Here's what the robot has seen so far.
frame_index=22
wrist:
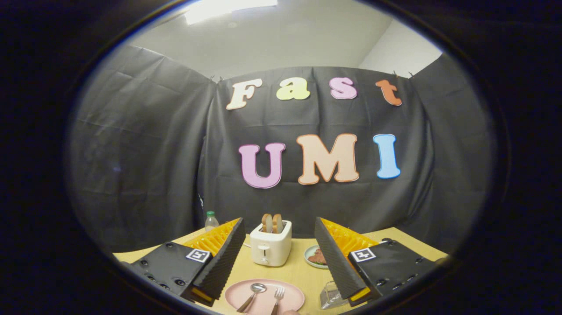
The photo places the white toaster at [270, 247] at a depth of 393mm.
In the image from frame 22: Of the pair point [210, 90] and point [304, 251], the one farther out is point [210, 90].
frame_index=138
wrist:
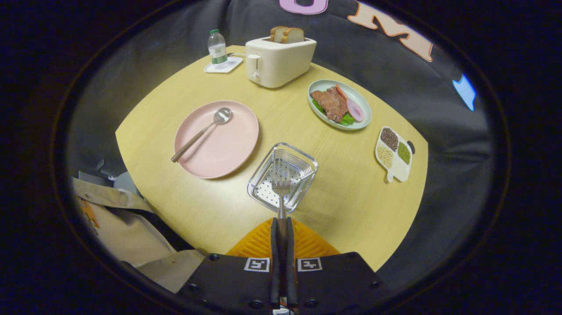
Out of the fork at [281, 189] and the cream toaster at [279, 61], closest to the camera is the fork.
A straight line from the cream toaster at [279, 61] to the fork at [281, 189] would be 330mm long.
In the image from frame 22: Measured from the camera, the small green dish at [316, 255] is 459mm away.
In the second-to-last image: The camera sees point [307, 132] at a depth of 850mm.
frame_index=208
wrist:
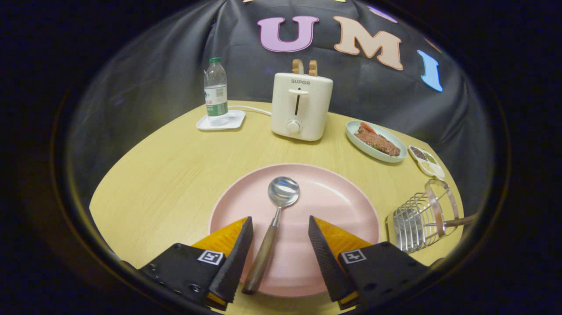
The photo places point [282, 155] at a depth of 294mm.
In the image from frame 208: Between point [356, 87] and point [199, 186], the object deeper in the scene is point [356, 87].
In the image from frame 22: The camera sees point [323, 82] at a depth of 910mm.
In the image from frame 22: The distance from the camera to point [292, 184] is 810mm.
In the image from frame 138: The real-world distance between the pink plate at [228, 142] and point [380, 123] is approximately 464mm.
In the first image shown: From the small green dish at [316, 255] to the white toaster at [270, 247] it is 224mm.
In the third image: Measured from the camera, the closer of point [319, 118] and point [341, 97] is point [319, 118].
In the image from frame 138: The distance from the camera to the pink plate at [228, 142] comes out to 312mm.
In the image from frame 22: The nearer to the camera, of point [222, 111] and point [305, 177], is point [305, 177].
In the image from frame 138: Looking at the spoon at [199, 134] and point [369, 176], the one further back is point [369, 176].
